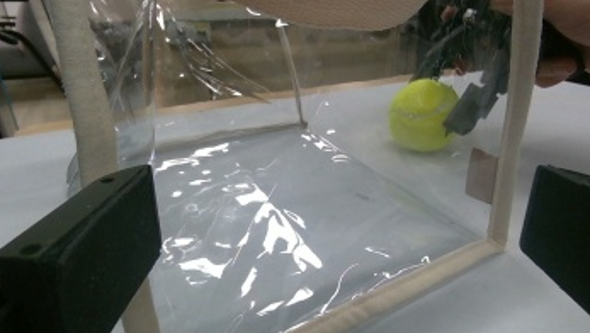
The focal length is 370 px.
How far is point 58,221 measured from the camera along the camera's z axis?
6.5 centimetres

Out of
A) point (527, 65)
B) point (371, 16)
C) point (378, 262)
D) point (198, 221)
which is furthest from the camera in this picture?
point (198, 221)

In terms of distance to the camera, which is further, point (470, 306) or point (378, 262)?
point (378, 262)

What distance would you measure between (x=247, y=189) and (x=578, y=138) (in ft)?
1.221

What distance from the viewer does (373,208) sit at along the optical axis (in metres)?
0.266

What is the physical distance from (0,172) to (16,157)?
31 mm

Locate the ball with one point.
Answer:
(420, 116)

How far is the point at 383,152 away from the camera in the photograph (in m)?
0.356

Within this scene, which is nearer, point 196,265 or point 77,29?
point 77,29

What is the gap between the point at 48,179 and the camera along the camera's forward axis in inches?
12.33

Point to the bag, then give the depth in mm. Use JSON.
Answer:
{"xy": [281, 214], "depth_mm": 259}

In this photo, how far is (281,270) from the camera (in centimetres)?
21.1

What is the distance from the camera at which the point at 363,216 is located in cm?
25.6

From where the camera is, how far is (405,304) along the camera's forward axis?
185mm

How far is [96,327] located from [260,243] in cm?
16.9

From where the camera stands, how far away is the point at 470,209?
0.252 metres

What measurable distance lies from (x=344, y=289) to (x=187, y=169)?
184 mm

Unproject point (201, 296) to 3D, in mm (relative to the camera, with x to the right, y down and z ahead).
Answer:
(-50, 69, 196)

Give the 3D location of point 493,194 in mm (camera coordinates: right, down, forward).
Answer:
(117, 16, 213)
